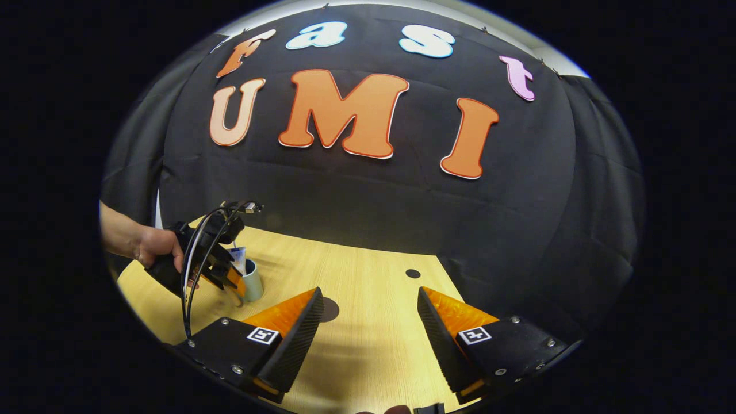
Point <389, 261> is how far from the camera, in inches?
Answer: about 25.8 inches
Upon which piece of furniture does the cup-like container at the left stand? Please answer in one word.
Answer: Table
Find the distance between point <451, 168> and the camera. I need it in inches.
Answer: about 21.1 inches
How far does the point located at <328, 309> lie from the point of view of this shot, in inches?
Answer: about 15.4 inches
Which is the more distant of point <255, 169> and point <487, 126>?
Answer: point <255, 169>
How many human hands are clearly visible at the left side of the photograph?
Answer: One human hand is clearly visible there.
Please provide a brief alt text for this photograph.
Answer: Fisheye view of grippers at a desk
